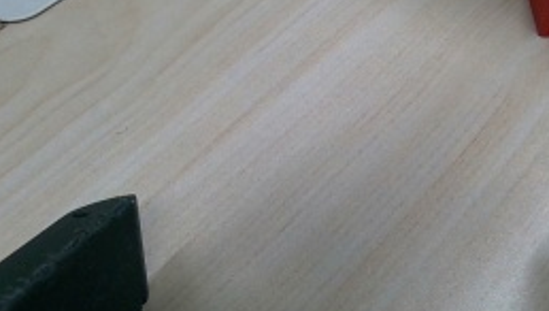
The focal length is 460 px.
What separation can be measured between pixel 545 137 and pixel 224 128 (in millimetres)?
80

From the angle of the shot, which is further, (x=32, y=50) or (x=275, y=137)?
(x=32, y=50)

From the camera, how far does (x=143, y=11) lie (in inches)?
5.54

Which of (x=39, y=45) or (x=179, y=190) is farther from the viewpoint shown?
(x=39, y=45)

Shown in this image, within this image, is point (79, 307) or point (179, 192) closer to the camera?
point (79, 307)

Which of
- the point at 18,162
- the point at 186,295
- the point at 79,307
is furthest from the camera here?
the point at 18,162

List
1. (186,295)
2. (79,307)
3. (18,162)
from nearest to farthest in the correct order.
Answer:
(79,307), (186,295), (18,162)

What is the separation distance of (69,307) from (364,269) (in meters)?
0.06

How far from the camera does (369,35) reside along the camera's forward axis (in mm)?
129

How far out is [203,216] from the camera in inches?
4.20

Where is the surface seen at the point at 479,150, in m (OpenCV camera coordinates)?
(0.050, -0.001, 0.108)

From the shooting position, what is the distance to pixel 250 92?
12.3 cm

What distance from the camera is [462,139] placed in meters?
0.11

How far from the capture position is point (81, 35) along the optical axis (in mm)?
138

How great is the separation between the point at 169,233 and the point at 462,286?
65 mm

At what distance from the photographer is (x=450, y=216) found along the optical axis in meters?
0.10

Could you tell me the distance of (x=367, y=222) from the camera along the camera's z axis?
0.334 feet

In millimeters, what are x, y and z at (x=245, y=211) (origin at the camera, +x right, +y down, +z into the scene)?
(-6, 13, 106)

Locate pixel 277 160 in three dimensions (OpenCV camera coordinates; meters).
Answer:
(0.001, 0.001, 0.112)

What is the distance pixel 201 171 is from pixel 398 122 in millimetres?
50

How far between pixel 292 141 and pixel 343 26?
1.58 inches

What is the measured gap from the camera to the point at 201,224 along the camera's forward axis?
10.6 centimetres

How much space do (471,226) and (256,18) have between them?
0.08m
